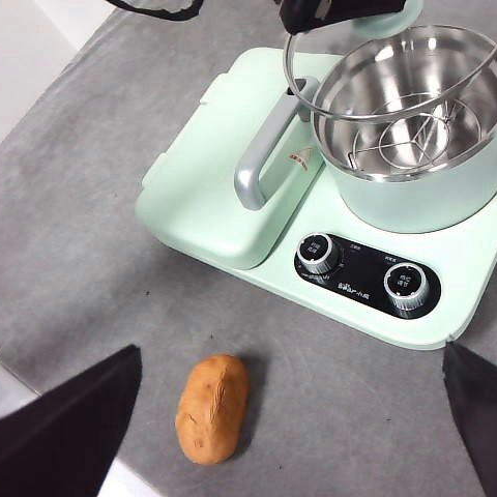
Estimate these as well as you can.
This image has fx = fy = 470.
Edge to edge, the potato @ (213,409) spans 59 mm.
